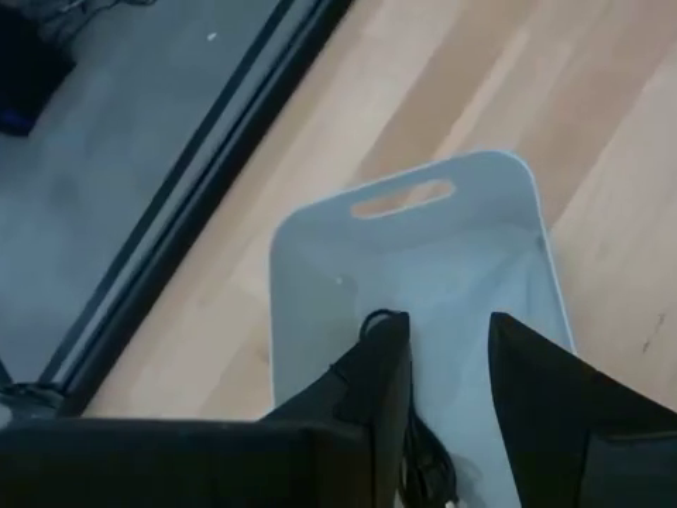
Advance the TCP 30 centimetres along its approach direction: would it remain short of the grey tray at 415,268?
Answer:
Nope
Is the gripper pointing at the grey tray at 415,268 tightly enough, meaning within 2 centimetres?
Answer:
Nope
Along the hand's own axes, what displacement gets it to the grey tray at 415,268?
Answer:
0.4 centimetres to the left; 5.1 centimetres down; 18.0 centimetres forward
